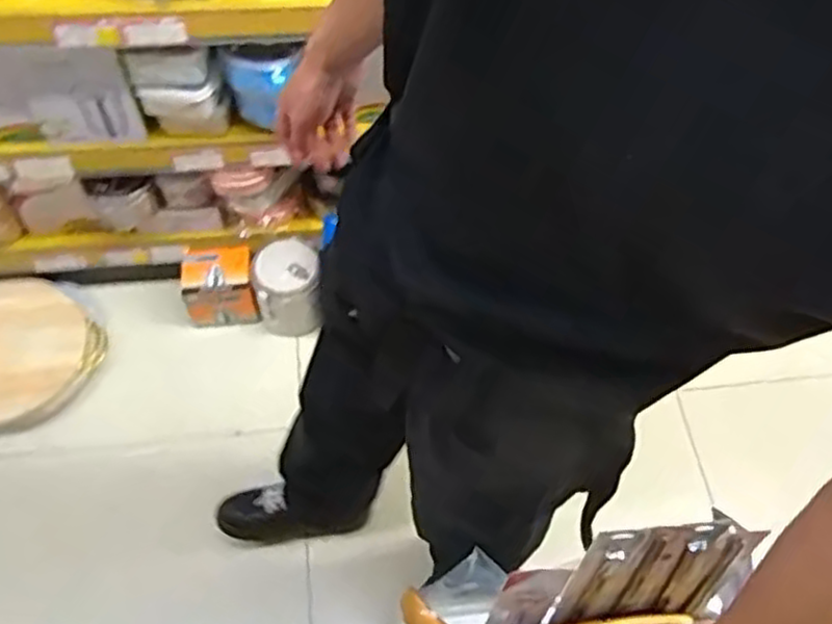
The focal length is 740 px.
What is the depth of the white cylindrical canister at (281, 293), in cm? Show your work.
Edges: (287, 237), (286, 337)
Real size ~ 20.1 cm
Size in the image = sqrt((287 - 286)**2 + (337 - 237)**2) = 100 px
Depth = focal length * real size / size in the image = 740 * 20.1 / 100 = 148.7 cm
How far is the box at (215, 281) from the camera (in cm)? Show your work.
Edges: (220, 246), (220, 325)
Real size ~ 16.2 cm
Size in the image = 325 - 246 = 79 px
Depth = focal length * real size / size in the image = 740 * 16.2 / 79 = 151.7 cm
